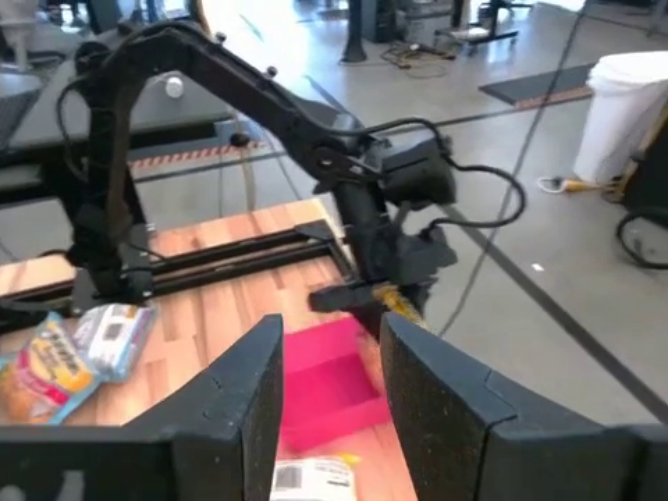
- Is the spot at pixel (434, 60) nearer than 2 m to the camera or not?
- no
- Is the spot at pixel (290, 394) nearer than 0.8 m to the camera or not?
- yes
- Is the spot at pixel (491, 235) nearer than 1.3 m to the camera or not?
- no
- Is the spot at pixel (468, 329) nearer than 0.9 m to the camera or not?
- no
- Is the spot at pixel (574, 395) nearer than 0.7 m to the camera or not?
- no
